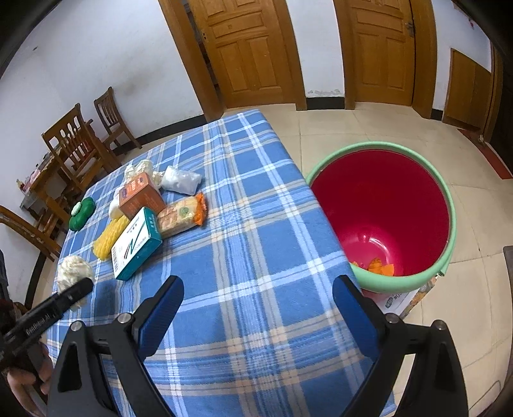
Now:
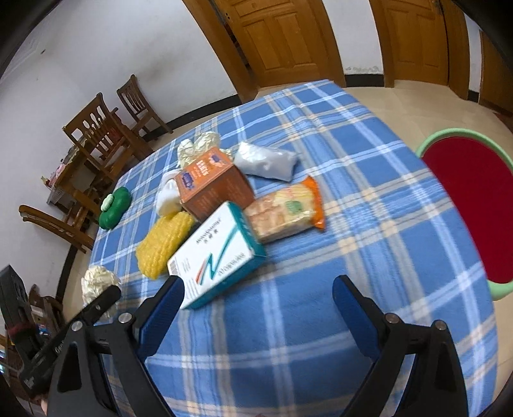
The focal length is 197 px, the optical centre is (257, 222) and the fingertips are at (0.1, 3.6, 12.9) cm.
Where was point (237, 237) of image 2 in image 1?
[144, 228]
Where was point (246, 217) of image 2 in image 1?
[156, 217]
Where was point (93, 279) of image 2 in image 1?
[69, 268]
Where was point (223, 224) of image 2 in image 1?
[139, 220]
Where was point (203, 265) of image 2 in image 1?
[128, 246]
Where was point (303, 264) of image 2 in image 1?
[188, 249]
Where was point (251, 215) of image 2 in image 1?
[161, 217]
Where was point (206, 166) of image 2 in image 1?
[135, 184]
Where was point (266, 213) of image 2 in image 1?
[168, 215]
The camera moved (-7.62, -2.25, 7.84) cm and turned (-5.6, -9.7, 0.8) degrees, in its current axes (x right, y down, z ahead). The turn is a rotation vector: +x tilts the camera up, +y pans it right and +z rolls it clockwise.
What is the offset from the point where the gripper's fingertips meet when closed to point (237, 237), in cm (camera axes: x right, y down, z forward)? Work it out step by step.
Same point in image 1: (144, 228)
Lens distortion: too large to triangulate
Depth ≈ 12.9 cm
Right of the camera = (x - centre x) × depth / focal length = (237 - 257) × 12.9 / 197 = -1.3 cm
Down from the camera = (y - centre y) × depth / focal length = (237 - 222) × 12.9 / 197 = 1.0 cm
Offset = (right, down, depth) - fingertips = (-1.3, 1.0, 12.9) - (0.1, 3.6, 12.9) = (-1.4, -2.6, 0.0) cm
Is that point where the fingertips would close? no
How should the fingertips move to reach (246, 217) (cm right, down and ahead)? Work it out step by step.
Same point in image 1: (156, 217)
Lens distortion: too large to triangulate
Depth ≈ 16.4 cm
Right of the camera = (x - centre x) × depth / focal length = (246 - 257) × 16.4 / 197 = -0.9 cm
Down from the camera = (y - centre y) × depth / focal length = (217 - 222) × 16.4 / 197 = -0.4 cm
Offset = (right, down, depth) - fingertips = (-0.9, -0.4, 16.4) - (0.1, 3.6, 12.9) = (-1.0, -4.0, 3.5) cm
Is that point where the fingertips would close? no
